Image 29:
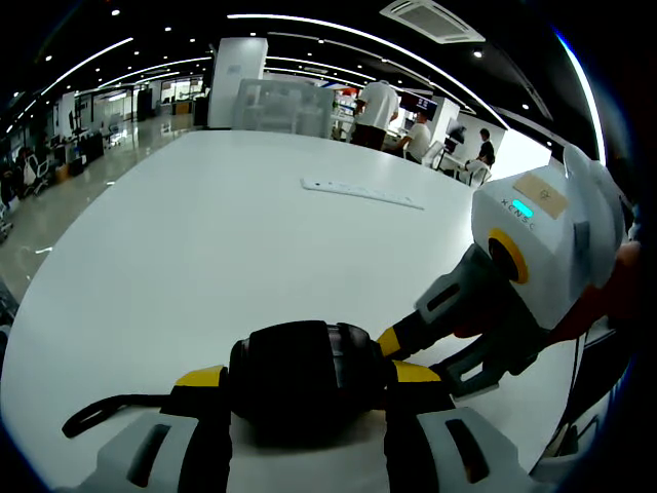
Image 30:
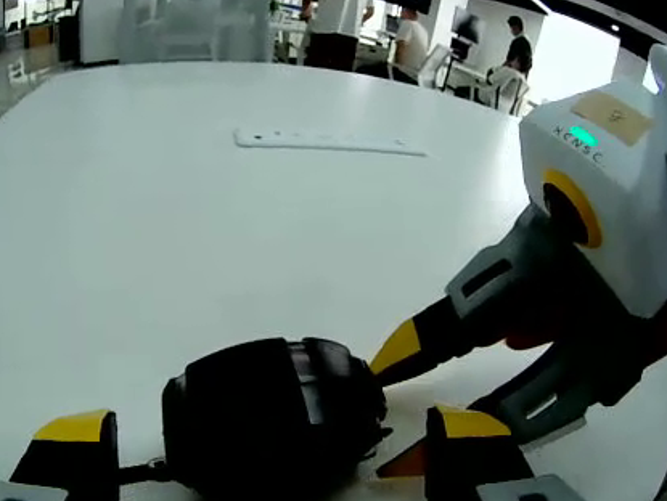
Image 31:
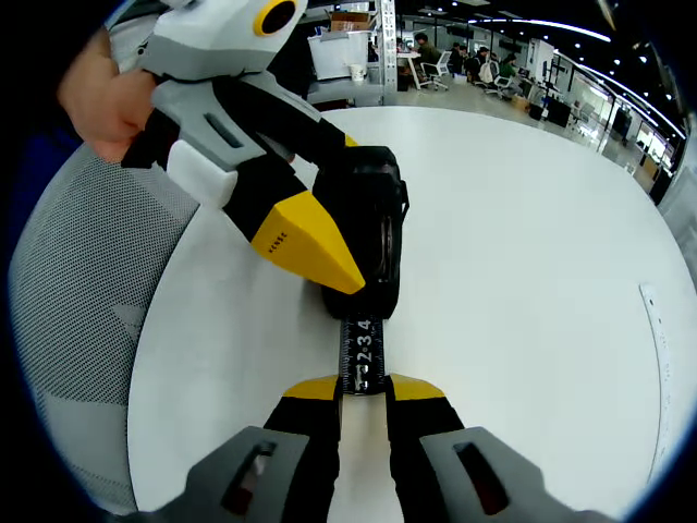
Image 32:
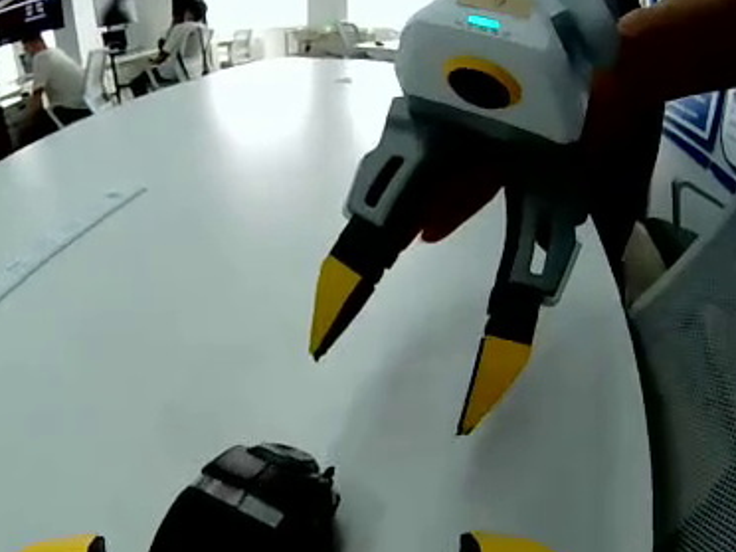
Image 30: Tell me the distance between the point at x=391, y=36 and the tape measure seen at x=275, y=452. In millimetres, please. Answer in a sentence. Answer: The point at x=391, y=36 and the tape measure seen at x=275, y=452 are 4076 millimeters apart.
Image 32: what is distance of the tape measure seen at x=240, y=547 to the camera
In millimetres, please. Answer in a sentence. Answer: Along the camera's viewing axis, the tape measure seen at x=240, y=547 is 99 millimeters out.
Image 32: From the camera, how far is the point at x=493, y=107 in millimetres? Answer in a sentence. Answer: From where the picture was taken, the point at x=493, y=107 is about 138 millimeters away.
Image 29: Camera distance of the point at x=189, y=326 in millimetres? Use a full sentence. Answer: The camera's distance to the point at x=189, y=326 comes out to 157 millimeters.
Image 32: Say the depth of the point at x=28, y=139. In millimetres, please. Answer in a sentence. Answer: From the lens, the point at x=28, y=139 is about 2628 millimeters away.
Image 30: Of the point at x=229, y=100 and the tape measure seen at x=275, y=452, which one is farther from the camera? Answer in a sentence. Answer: Between the tape measure seen at x=275, y=452 and the point at x=229, y=100, the more distant from the lens is the point at x=229, y=100.
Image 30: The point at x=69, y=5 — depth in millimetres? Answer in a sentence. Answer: From where the picture was taken, the point at x=69, y=5 is about 3212 millimeters away.
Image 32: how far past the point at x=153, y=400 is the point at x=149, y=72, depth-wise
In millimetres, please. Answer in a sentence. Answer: How much farther the point at x=149, y=72 is than the point at x=153, y=400 from the camera: 3323 millimeters.
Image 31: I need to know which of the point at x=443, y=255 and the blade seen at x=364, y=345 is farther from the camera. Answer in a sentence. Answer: Ranking the point at x=443, y=255 and the blade seen at x=364, y=345 by depth, the farther comes out as the point at x=443, y=255.
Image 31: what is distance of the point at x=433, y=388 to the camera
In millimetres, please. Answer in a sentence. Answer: The photo places the point at x=433, y=388 at a depth of 87 millimeters.
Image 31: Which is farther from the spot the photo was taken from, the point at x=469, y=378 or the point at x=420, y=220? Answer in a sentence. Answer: As for the point at x=469, y=378 and the point at x=420, y=220, the farther away is the point at x=420, y=220.
